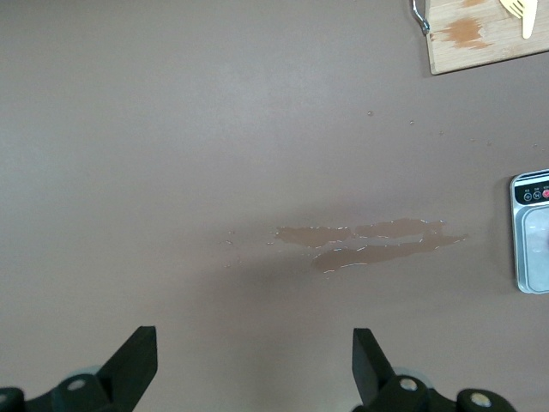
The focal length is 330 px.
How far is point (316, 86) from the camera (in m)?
0.514
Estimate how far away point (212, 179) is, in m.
0.543
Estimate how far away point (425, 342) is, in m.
0.593
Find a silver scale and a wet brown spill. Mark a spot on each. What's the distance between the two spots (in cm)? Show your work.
Silver scale: at (528, 186), depth ≈ 52.0 cm
Wet brown spill: at (461, 32), depth ≈ 49.5 cm
Offset in the image plane ≈ 26.0 cm
Depth offset = 52.0 - 49.5 = 2.5 cm
Total distance = √(offset in the image plane² + depth offset²) = √(26.0² + 2.5²) = 26.1 cm
